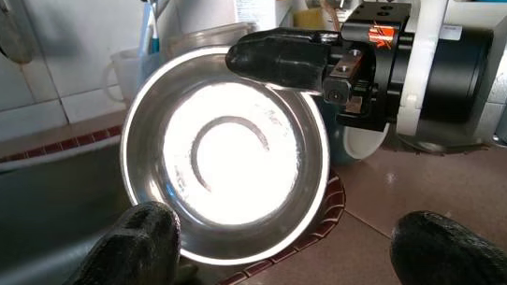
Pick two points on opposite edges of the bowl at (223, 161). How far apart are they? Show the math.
Physical size ~ 14.7 cm
Endpoints: (131, 106), (314, 216)
Size in pixels = sqrt((314 - 131)**2 + (216 - 106)**2) = 214 px
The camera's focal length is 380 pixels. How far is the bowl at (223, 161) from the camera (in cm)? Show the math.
Depth = focal length * physical size / size in pixels = 380 * 14.7 / 214 = 26.1 cm
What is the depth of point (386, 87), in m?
0.19
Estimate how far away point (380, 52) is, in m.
0.18
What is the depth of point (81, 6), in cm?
48.3
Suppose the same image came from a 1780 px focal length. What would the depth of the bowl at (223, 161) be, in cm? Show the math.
Depth = focal length * physical size / size in pixels = 1780 * 14.7 / 214 = 122.3 cm
